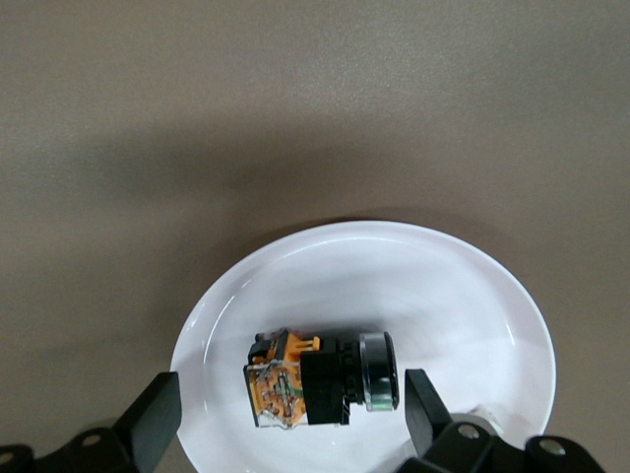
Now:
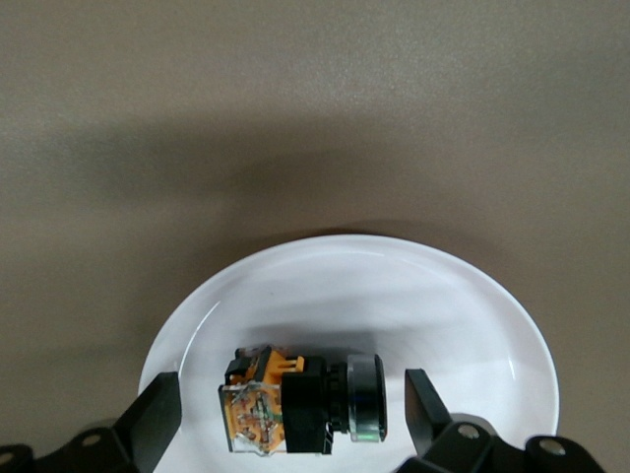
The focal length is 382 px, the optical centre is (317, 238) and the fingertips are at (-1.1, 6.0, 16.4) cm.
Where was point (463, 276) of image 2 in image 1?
[463, 255]
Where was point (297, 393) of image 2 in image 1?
[315, 370]
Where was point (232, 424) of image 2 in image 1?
[257, 400]
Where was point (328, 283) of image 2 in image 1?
[339, 268]
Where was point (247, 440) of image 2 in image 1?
[271, 416]
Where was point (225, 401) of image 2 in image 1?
[250, 379]
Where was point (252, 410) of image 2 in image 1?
[275, 387]
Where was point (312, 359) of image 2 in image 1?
[327, 338]
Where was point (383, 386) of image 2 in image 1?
[394, 361]
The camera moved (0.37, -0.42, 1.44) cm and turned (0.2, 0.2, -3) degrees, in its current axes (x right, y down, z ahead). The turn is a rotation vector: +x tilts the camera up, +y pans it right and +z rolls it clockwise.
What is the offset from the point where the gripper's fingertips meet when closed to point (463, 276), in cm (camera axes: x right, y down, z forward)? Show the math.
Same point in image 1: (463, 255)
Lens distortion: small
Without the rotation = (463, 255) rotated by (-0.2, -0.2, 3) degrees = (460, 264)
Shift in y = 264 − 276 = -12 px
Pixels from centre = 264 − 238 = 26 px
Depth = (focal length × move down − pixels from centre × move ahead) / shift = (382 × (-0.42) − 26 × 1.44) / (-12) = (-160.44 − 37.44) / (-12) = -197.88 / (-12) = 16.5 cm
Right of the camera = (x − centre x) × depth / focal length = (463 − 317) × 16.5 / 382 = 6.3 cm
Down from the camera = (y − centre y) × depth / focal length = (276 − 238) × 16.5 / 382 = 1.6 cm
From the fingertips = (right, down, depth) − fingertips = (6.3, 1.6, 16.5) − (-1.1, 6.0, 16.4) = (7.4, -4.4, 0.1) cm
Between the fingers? no
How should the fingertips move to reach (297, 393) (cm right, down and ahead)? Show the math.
Same point in image 1: (315, 370)
Lens distortion: small
Without the rotation = (315, 370) rotated by (-0.2, -0.2, 3) degrees = (307, 371)
Shift in y = 371 − 393 = -22 px
Pixels from centre = 371 − 238 = 133 px
Depth = (focal length × move down − pixels from centre × move ahead) / shift = (382 × (-0.42) − 133 × 1.44) / (-22) = (-160.44 − 191.52) / (-22) = -351.96 / (-22) = 16.0 cm
Right of the camera = (x − centre x) × depth / focal length = (297 − 317) × 16.0 / 382 = -0.8 cm
Down from the camera = (y − centre y) × depth / focal length = (393 − 238) × 16.0 / 382 = 6.5 cm
From the fingertips = (right, down, depth) − fingertips = (-0.8, 6.5, 16.0) − (-1.1, 6.0, 16.4) = (0.3, 0.5, -0.4) cm
Between the fingers? yes
